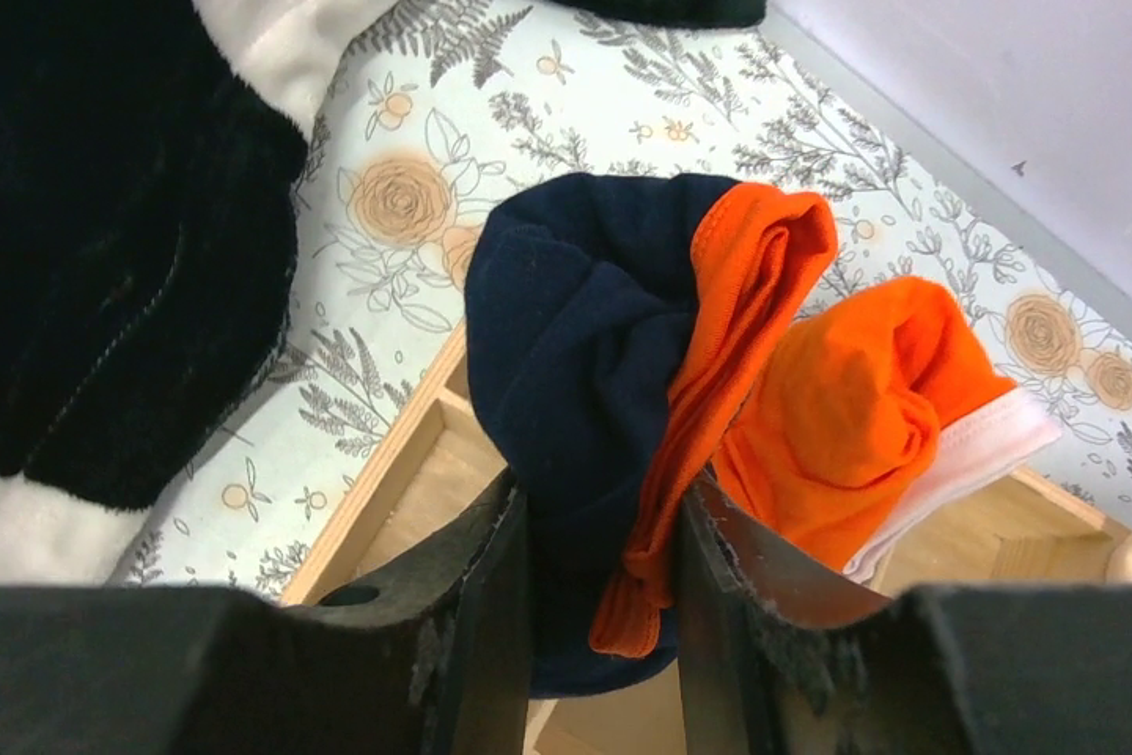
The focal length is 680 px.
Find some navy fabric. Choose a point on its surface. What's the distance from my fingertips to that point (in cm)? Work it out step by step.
Where the fingertips would meet: at (604, 469), depth ~ 14.9 cm
Navy fabric: at (580, 274), depth ~ 12.0 cm
Forward = object depth - fingertip depth = 12.0 - 14.9 = -2.9 cm
Right of the fingertips ~ -0.4 cm
Down from the fingertips ~ -3.8 cm
Total distance = sqrt(forward**2 + right**2 + down**2) = sqrt((-2.9)**2 + (-0.4)**2 + (-3.8)**2) = 4.8 cm
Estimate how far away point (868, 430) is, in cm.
17.1
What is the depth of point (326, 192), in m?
0.266
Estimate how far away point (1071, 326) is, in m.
0.316
